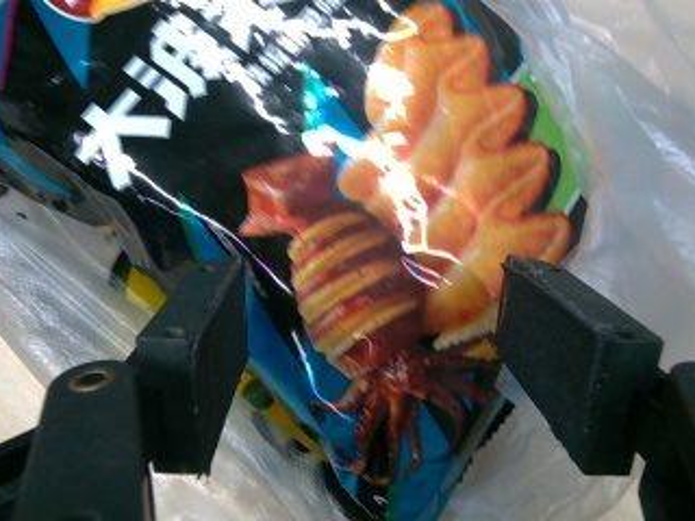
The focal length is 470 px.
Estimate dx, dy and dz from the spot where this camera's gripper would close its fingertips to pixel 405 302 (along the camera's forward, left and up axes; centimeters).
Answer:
(0.0, -0.9, -0.4)

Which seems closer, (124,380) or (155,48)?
(124,380)

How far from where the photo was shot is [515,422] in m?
0.155

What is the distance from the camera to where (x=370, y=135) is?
11.6 cm

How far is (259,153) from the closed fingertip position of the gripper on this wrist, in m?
0.042

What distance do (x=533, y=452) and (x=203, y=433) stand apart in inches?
4.90

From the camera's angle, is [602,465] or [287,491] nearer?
[602,465]

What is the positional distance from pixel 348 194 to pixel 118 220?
0.053 meters

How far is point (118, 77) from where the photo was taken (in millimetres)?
117

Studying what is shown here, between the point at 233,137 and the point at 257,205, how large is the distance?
0.024 metres

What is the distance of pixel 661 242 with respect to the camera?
0.169 meters

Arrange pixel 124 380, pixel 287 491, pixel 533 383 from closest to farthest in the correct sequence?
pixel 124 380 < pixel 533 383 < pixel 287 491

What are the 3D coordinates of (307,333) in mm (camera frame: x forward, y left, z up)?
(98, 8, -15)

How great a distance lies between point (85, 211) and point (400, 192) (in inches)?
3.18

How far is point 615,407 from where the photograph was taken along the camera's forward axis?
0.228 ft

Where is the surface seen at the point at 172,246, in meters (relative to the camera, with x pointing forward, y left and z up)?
(0.098, 0.037, 0.003)

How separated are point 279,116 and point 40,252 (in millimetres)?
127

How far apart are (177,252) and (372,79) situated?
63 millimetres

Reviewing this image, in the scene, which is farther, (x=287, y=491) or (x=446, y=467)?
(x=287, y=491)

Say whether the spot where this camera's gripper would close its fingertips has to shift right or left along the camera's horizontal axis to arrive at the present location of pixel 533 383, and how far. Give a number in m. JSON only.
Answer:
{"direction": "right", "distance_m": 0.028}

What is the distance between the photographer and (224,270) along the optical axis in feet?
0.281

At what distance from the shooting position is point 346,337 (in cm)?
11.1

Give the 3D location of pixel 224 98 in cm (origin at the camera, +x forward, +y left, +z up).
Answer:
(11.5, 3.0, 4.0)

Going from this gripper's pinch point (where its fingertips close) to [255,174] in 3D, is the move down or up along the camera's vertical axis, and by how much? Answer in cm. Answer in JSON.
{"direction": "up", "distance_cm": 2.7}

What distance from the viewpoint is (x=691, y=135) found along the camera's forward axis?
179 mm

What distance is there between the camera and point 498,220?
0.112 metres

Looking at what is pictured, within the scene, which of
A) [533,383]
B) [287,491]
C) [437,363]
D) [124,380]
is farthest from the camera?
[287,491]
